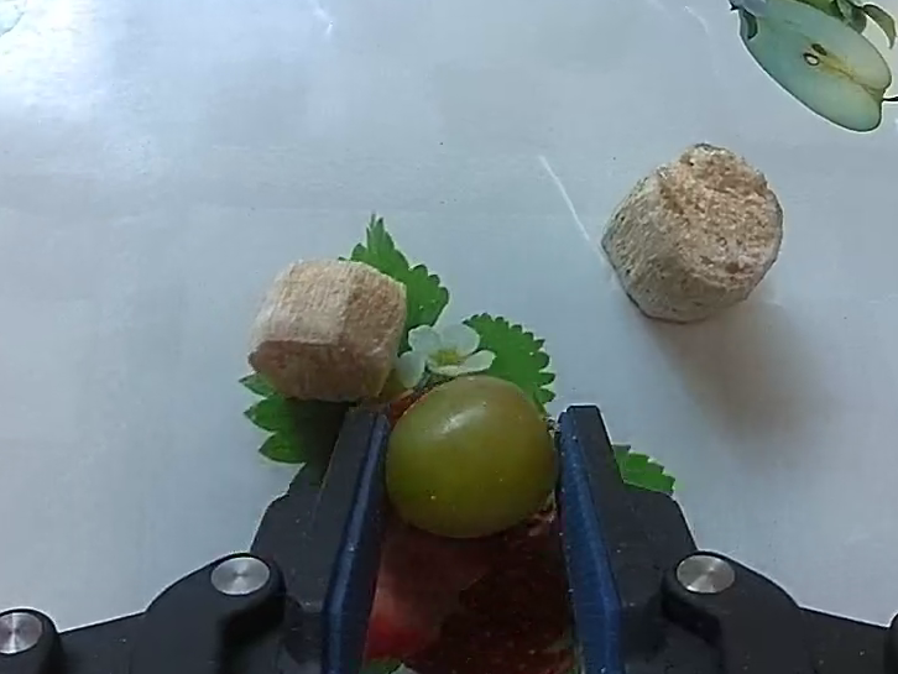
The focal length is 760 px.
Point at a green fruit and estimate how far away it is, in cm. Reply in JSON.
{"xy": [469, 463], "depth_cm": 11.0}
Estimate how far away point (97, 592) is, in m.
0.11
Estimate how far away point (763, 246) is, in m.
0.14
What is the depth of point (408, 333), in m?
0.15
